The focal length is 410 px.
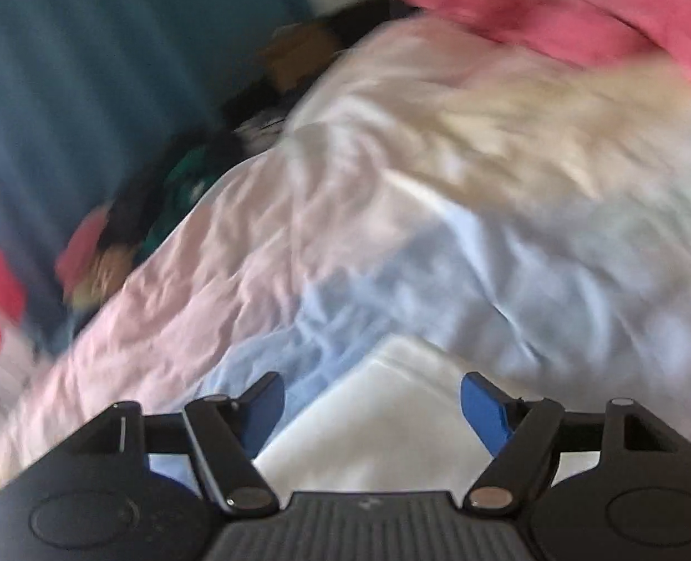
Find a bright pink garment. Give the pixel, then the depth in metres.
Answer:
(643, 27), 0.362 metres

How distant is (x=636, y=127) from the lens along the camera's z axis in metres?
0.310

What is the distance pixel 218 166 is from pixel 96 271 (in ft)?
1.670

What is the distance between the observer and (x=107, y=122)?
4.186 ft

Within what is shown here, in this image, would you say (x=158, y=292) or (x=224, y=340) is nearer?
(x=224, y=340)

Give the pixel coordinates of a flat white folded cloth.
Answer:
[365,437]

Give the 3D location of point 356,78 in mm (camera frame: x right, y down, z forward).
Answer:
(14, -317, 594)

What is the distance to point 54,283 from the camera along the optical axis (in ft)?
4.181

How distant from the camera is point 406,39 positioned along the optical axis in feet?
1.902

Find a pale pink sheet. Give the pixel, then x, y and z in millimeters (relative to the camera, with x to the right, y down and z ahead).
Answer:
(188, 293), at (-186, 15, 464)

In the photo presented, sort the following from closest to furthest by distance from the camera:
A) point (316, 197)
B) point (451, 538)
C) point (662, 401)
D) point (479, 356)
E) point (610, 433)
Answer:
point (451, 538) < point (610, 433) < point (662, 401) < point (479, 356) < point (316, 197)

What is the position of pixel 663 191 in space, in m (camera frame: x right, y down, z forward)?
(0.251, -0.072, 0.251)

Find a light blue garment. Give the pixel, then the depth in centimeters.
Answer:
[476,293], 28.0 centimeters

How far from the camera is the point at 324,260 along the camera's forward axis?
391mm

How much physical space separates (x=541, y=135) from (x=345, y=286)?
245 mm

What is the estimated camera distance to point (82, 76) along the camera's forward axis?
115.8 centimetres

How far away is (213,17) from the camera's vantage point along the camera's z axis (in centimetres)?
138.8

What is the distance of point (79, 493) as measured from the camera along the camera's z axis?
50 mm

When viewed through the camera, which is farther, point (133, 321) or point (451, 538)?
point (133, 321)

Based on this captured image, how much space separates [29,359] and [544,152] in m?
1.362

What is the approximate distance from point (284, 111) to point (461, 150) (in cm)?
127.3
